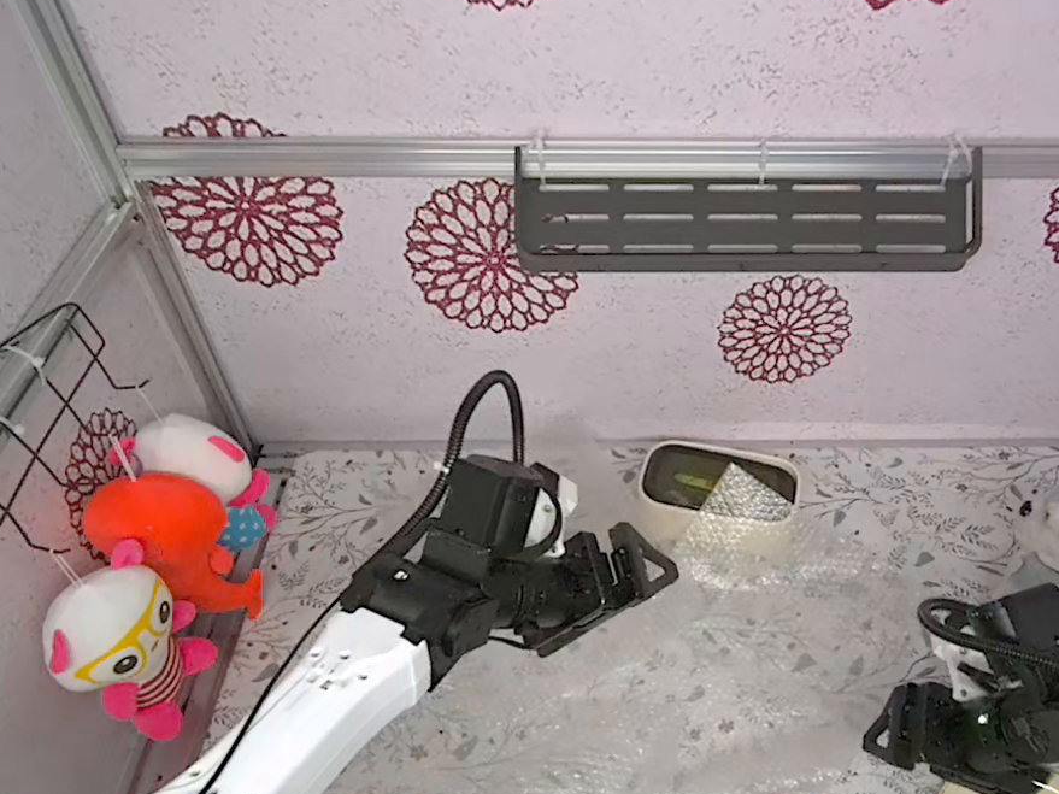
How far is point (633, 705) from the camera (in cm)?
98.3
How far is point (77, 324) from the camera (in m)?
0.854
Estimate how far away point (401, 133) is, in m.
0.938
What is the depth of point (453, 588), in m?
0.576
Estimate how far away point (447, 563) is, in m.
0.622
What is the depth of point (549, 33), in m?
0.867
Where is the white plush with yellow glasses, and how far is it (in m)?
(115, 630), 0.801 m
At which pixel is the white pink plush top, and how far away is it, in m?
(178, 443), 0.959 m
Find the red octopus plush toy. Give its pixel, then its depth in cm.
(134, 507), 90.8 cm
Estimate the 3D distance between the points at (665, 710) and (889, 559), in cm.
35.9
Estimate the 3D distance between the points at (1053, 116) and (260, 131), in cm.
82.9
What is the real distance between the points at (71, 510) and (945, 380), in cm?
105.1
